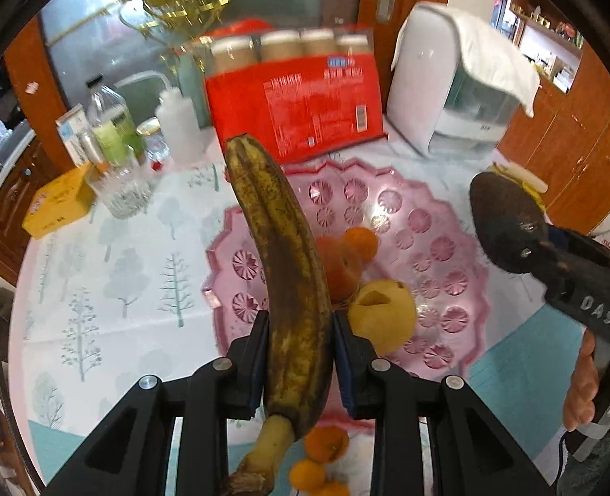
(1) How much farther away does the point at x=461, y=106 sit than the point at x=311, y=258?
Solution: By about 19.9cm.
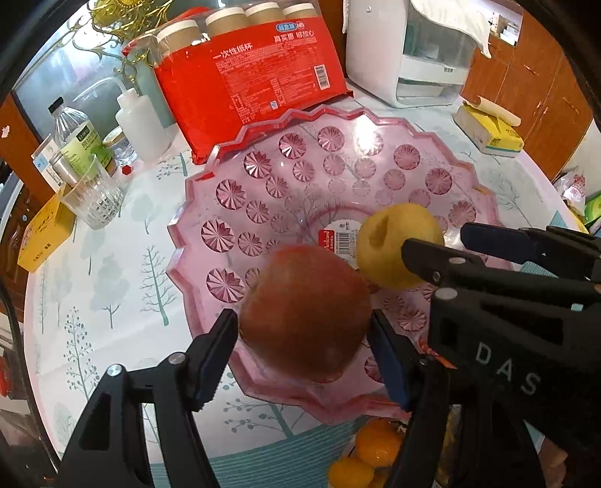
(2) How much farther away does the point at x=175, y=177 sit than the point at x=249, y=168?
Solution: By about 6.8cm.
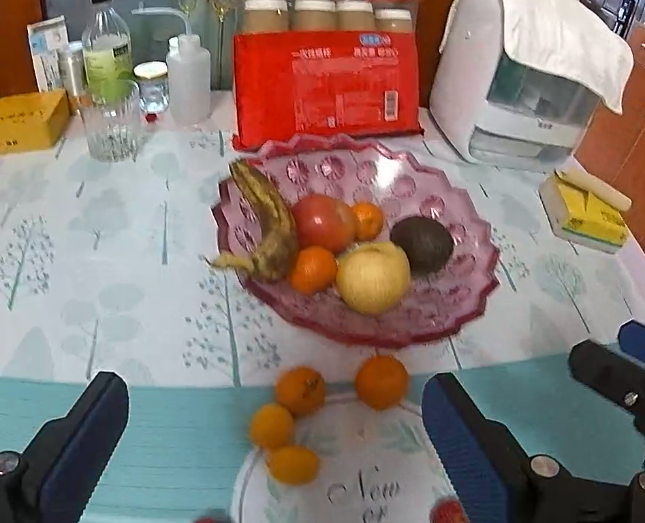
(3) How much farther away does the point at x=127, y=33 sit than the point at x=151, y=466?
Solution: By about 22.4cm.
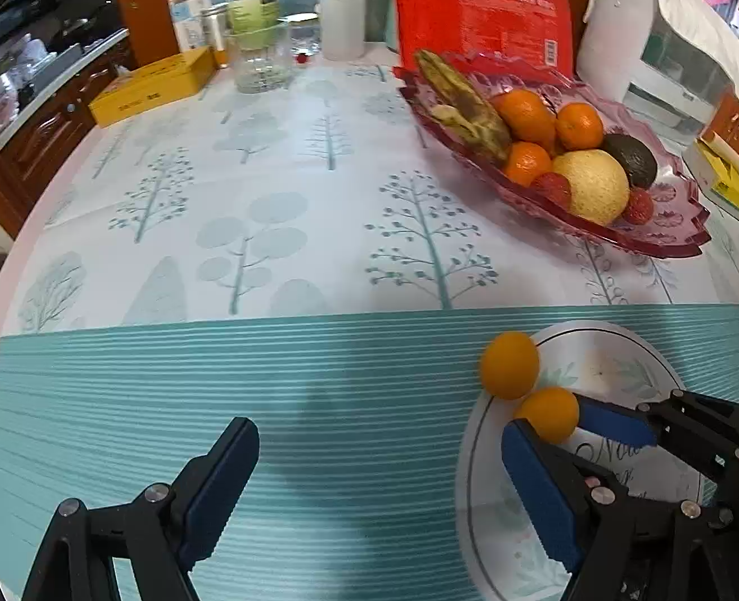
(4) How much farther away does the point at x=457, y=93 sit than the point at x=122, y=381?
Solution: By about 4.2cm.
